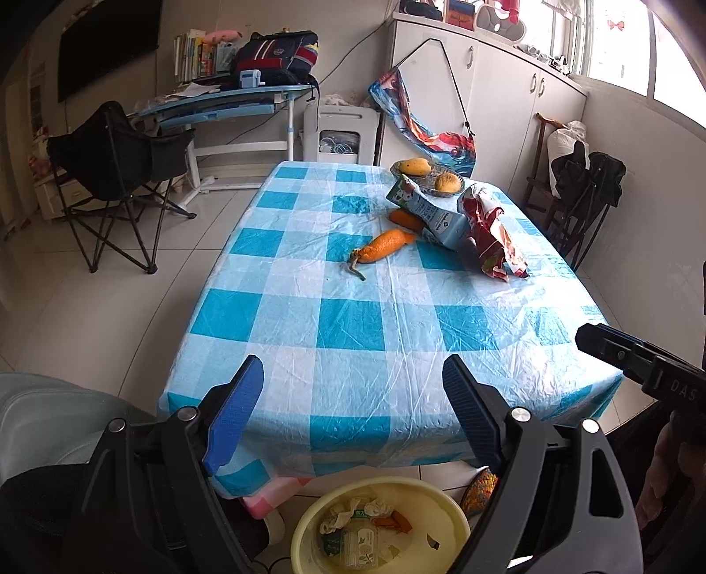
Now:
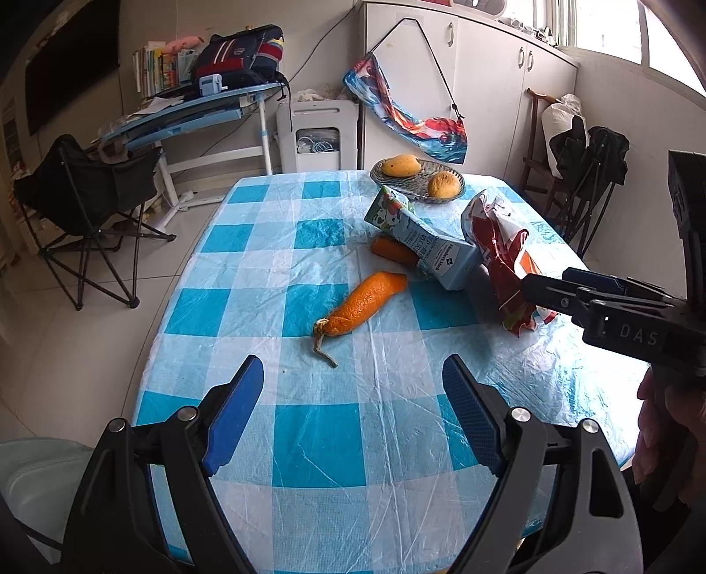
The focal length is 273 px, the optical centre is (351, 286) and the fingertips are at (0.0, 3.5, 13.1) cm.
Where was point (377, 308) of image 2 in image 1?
[394, 250]
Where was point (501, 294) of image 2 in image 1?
[480, 247]
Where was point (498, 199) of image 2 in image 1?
[484, 188]
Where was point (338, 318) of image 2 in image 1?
[369, 247]
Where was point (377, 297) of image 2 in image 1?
[394, 241]
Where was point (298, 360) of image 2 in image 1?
[337, 274]
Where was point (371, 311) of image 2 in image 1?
[390, 250]
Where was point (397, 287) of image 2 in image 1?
[408, 239]
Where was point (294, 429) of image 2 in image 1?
[334, 313]
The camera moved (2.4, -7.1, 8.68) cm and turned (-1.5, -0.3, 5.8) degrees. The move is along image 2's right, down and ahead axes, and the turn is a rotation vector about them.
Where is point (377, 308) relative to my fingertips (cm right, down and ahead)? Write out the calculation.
Same point in image 1: (394, 250)
Lens distortion: small
Corrected for the turn = (394, 250) rotated by (1.5, 0.3, -5.8) degrees = (391, 238)
Disparity in y = 238 - 308 = -70 px
Pixels from centre = 238 - 286 = -48 px
Depth = (focal length · move down - pixels from centre · move ahead) / disparity = (273 · (-7.1) - (-48) · 8.68) / (-70) = (-1938.3 - (-416.64)) / (-70) = -1521.66 / (-70) = 21.7 cm
Right of the camera = (x - centre x) · depth / focal length = (377 - 351) · 21.7 / 273 = 2.1 cm
Down from the camera = (y - centre y) · depth / focal length = (308 - 286) · 21.7 / 273 = 1.7 cm
Offset = (right, down, depth) - fingertips = (2.1, 1.7, 21.7) - (0.0, 3.5, 13.1) = (2.1, -1.8, 8.6) cm
Between the fingers? no
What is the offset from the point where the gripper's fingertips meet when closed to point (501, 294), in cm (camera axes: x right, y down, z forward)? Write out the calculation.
Same point in image 1: (480, 247)
Lens distortion: too large to triangulate
Depth by eye ≈ 18.6 cm
Right of the camera ≈ 11.4 cm
Down from the camera ≈ 0.6 cm
Offset = (right, down, depth) - fingertips = (11.4, 0.6, 18.6) - (0.0, 3.5, 13.1) = (11.4, -2.9, 5.5) cm
Between the fingers? no
